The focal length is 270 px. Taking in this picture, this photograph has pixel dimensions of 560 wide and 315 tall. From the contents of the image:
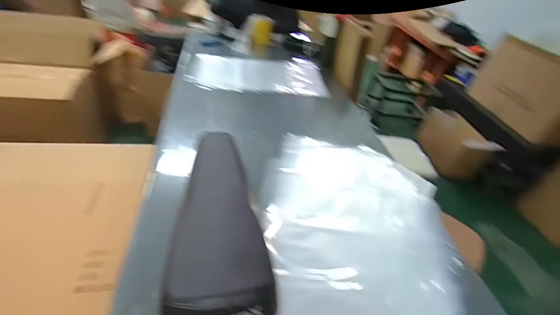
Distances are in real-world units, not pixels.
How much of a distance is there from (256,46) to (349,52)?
2.165 feet

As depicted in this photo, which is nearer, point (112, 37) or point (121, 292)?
point (121, 292)

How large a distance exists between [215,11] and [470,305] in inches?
71.86

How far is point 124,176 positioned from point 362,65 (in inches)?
43.72

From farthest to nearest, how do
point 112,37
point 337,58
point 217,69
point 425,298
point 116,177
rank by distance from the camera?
point 112,37
point 337,58
point 217,69
point 116,177
point 425,298

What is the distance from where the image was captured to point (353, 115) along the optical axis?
126.9 cm

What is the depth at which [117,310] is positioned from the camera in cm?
47.2

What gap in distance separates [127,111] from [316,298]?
180.0 centimetres

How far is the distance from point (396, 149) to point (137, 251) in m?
1.539

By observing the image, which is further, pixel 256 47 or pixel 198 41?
pixel 256 47

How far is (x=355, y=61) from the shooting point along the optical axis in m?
1.245

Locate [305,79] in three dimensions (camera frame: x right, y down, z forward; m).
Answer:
(0.132, -0.406, 1.387)

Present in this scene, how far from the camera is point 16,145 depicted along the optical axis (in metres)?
0.980

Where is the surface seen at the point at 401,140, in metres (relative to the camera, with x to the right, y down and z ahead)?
(0.744, -0.104, 1.632)

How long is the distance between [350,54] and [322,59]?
0.301m

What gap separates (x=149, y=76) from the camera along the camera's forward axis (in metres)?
1.810

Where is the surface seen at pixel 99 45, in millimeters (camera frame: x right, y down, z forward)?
(-1194, -739, 1758)

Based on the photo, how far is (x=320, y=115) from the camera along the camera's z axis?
1.365 m

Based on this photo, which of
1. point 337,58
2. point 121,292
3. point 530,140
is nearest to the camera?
point 121,292

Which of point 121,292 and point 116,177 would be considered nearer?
point 121,292

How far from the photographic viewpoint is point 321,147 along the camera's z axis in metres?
0.964

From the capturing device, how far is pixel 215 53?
1.492 metres

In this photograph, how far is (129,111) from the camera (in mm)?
1839
